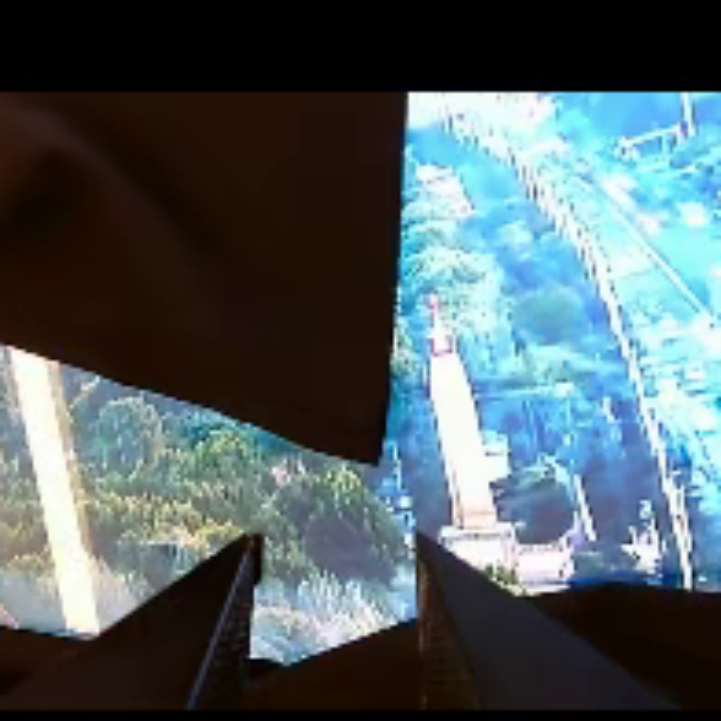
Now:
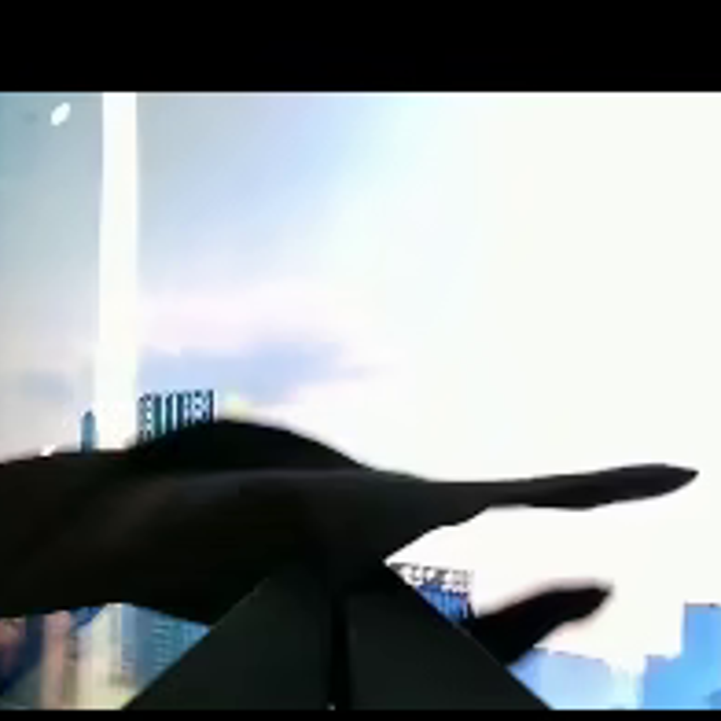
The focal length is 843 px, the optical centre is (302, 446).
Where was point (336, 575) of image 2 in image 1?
on the gripper
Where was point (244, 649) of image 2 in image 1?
on the gripper
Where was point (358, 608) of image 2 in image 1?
on the gripper
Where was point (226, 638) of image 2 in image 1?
on the gripper
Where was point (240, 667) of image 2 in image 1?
on the gripper
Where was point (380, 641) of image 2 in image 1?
on the gripper
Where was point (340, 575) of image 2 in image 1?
on the gripper
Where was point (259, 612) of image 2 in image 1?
on the gripper
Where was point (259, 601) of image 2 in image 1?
on the gripper
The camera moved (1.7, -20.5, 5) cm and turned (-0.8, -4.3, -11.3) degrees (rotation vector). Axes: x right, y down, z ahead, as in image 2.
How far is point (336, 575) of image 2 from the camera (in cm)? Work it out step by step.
In image 1: it moves with the camera, so can't triangulate
Estimated depth: about 14.4 cm
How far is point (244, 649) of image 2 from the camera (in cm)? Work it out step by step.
In image 1: it moves with the camera, so can't triangulate
Estimated depth: about 11.5 cm
